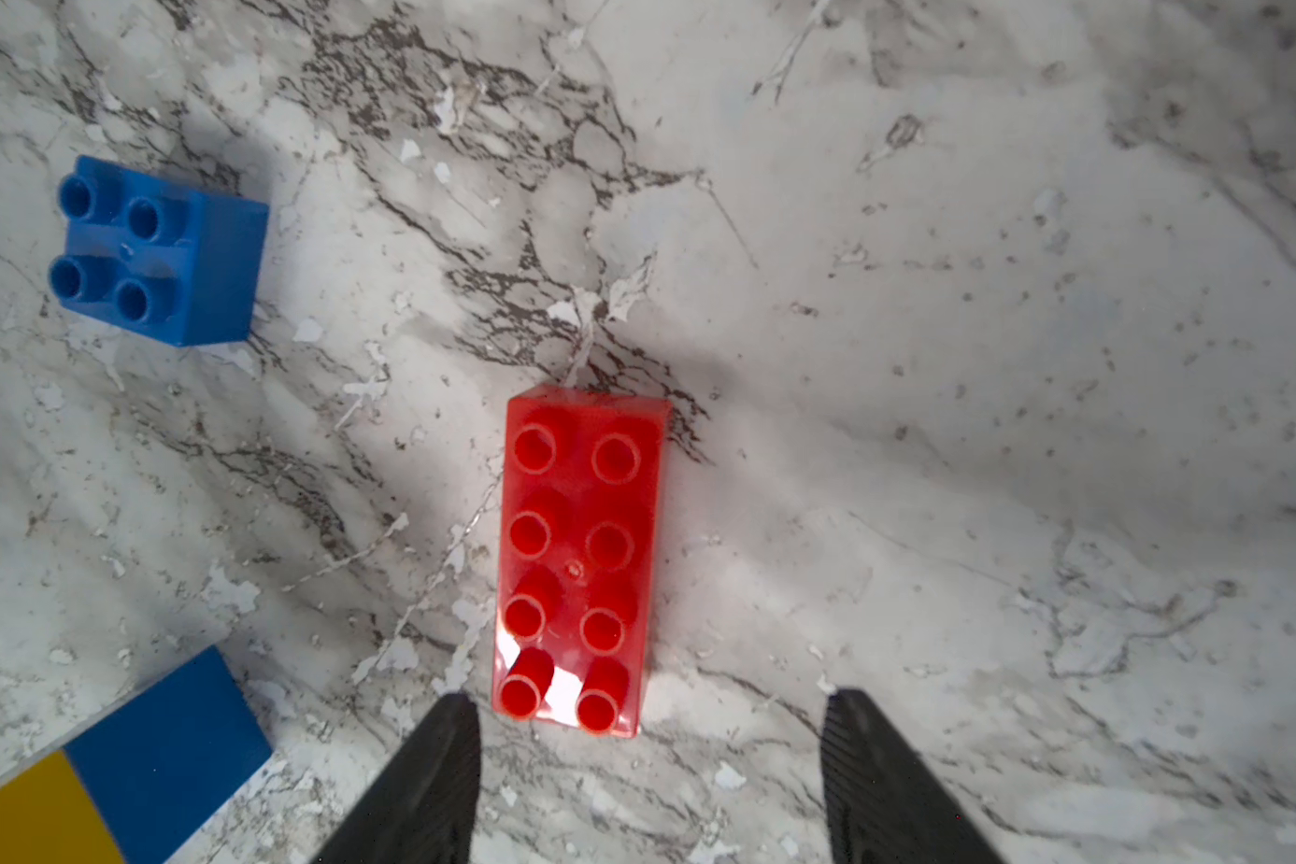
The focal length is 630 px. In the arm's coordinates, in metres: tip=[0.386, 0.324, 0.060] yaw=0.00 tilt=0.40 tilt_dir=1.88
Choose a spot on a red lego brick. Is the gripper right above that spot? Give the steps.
Red lego brick: at (576, 556)
Going straight down, the gripper lands at: (665, 595)
Gap right in the picture ≈ -0.016 m
Gap up in the picture ≈ 0.015 m
Picture right, in the arm's axes = (cos(yaw), sin(yaw)) = (cos(0.00), sin(0.00)) = (1.000, 0.000)
Picture up, in the arm's axes = (-sin(yaw), cos(yaw)) = (0.000, 1.000)
Move = gap right × picture right + gap up × picture up = -0.016 × (1.000, 0.000) + 0.015 × (0.000, 1.000) = (-0.016, 0.015) m
Goal = tip + move = (0.386, 0.324) + (-0.016, 0.015) = (0.370, 0.339) m
Distance to move = √((-0.016)² + 0.015²) = 0.022 m
Lined up (within 0.02 m)? 0.022 ≥ 0.02, so no
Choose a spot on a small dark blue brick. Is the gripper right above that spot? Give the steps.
Small dark blue brick: at (157, 251)
Going straight down, the gripper lands at: (665, 595)
Gap right in the picture ≈ -0.107 m
Gap up in the picture ≈ 0.072 m
Picture right, in the arm's axes = (cos(yaw), sin(yaw)) = (cos(0.00), sin(0.00)) = (1.000, 0.000)
Picture up, in the arm's axes = (-sin(yaw), cos(yaw)) = (0.000, 1.000)
Move = gap right × picture right + gap up × picture up = -0.107 × (1.000, 0.000) + 0.072 × (0.000, 1.000) = (-0.107, 0.072) m
Goal = tip + move = (0.386, 0.324) + (-0.107, 0.072) = (0.279, 0.396) m
Distance to move = √((-0.107)² + 0.072²) = 0.129 m
Lined up (within 0.02 m)? 0.129 ≥ 0.02, so no
